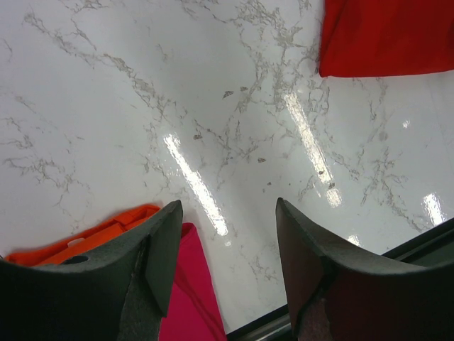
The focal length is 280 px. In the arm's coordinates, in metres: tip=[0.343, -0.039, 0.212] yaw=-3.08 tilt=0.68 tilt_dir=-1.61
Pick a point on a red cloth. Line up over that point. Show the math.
Red cloth: at (374, 38)
Going straight down, the gripper lands at: (217, 153)
Error right in the image: about 0.187 m
Error up in the image: about 0.134 m
Image right, in the arm's axes = (cos(yaw), sin(yaw)) = (cos(-3.08), sin(-3.08)) = (-0.998, -0.062)
Image up, in the arm's axes = (-sin(yaw), cos(yaw)) = (0.062, -0.998)
Move = error right * image right + error up * image up = 0.187 * (-0.998, -0.062) + 0.134 * (0.062, -0.998) = (-0.178, -0.145) m
New position = tip + move = (0.343, -0.039) + (-0.178, -0.145) = (0.165, -0.184) m
Distance to move = sqrt((-0.178)^2 + (-0.145)^2) = 0.230 m
Lined up before moving (within 0.02 m)? 0.230 >= 0.02, so no
